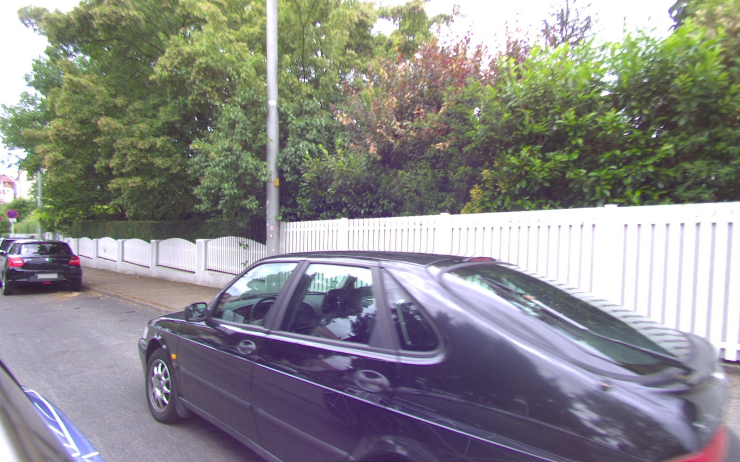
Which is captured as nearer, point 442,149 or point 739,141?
point 739,141

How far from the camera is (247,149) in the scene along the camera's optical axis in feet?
25.7

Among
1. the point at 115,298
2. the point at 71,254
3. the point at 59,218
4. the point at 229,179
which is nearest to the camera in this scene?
the point at 229,179

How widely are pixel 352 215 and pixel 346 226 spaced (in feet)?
1.44

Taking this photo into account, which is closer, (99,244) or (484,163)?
(484,163)

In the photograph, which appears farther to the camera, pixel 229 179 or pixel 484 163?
pixel 229 179

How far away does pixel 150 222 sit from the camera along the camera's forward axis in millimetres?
15225

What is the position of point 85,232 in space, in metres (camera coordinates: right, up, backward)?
(-15.01, -0.14, -20.69)

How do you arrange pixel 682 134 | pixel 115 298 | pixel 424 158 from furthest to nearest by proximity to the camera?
pixel 115 298 → pixel 424 158 → pixel 682 134

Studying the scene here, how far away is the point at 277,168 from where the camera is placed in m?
8.06

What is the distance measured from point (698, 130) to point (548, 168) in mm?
1483

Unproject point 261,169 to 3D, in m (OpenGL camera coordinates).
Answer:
(-2.04, 1.17, -7.65)

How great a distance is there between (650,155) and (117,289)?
39.8 ft

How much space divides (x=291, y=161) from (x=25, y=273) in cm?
823

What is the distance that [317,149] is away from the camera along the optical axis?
795cm

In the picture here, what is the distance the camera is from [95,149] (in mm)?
11696

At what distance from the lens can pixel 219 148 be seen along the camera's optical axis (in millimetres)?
7739

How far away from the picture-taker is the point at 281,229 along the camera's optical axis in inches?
331

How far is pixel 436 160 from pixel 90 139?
10628 millimetres

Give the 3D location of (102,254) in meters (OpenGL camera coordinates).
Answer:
(-11.89, -1.09, -17.49)

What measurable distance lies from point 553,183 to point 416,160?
2134 millimetres

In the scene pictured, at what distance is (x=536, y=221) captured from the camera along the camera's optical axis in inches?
193

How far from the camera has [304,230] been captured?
7.93 meters
